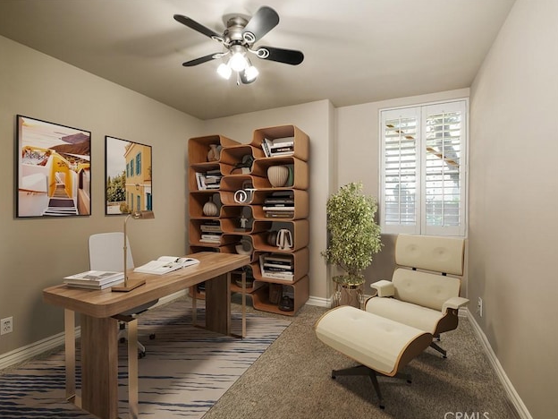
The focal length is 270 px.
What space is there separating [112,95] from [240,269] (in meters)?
2.44

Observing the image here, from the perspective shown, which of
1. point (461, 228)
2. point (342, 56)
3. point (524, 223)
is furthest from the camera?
point (461, 228)

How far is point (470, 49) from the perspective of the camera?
2.29 meters

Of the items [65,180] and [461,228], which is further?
[461,228]

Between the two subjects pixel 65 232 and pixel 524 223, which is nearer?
pixel 524 223

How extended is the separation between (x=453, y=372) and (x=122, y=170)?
11.6 feet

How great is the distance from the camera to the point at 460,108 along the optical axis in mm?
3074

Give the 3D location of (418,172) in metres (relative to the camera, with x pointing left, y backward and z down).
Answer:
(-1.66, -3.24, -0.44)

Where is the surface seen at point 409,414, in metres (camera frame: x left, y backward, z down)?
(-0.77, -1.61, 1.22)

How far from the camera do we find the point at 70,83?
2.51 m

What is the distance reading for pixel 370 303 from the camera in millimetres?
2350

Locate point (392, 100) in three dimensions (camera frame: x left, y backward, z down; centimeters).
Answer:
(-140, -338, -134)

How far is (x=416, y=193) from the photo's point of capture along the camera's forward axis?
129 inches

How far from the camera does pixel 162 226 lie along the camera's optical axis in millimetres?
3515

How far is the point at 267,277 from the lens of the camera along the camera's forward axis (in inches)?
127

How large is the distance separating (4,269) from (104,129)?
1516 mm

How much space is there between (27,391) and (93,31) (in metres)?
2.60

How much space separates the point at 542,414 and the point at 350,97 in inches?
122

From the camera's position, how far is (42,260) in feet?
7.62

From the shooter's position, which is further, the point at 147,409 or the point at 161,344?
the point at 161,344

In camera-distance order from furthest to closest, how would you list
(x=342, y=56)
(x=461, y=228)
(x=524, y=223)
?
(x=461, y=228) > (x=342, y=56) > (x=524, y=223)

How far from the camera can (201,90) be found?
307 centimetres

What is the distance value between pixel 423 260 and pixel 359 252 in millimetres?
626
